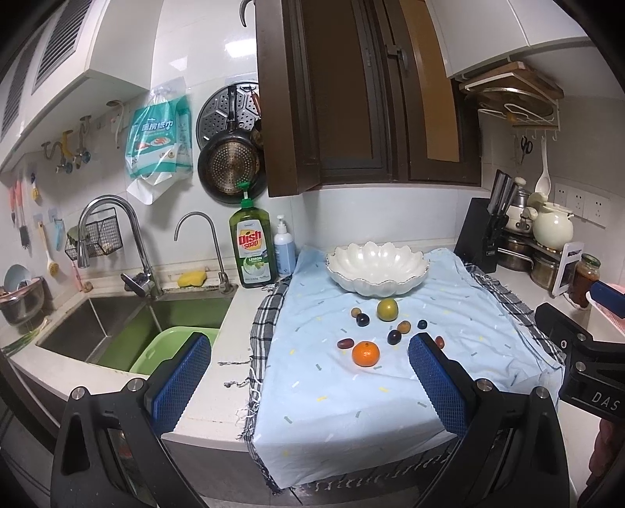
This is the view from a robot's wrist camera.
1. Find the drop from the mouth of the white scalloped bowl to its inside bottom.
62 mm
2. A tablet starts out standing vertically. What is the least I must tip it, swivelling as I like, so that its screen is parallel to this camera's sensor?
20°
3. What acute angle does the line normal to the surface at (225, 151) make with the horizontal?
2°
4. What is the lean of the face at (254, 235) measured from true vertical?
0°
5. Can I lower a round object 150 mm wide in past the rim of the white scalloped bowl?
yes
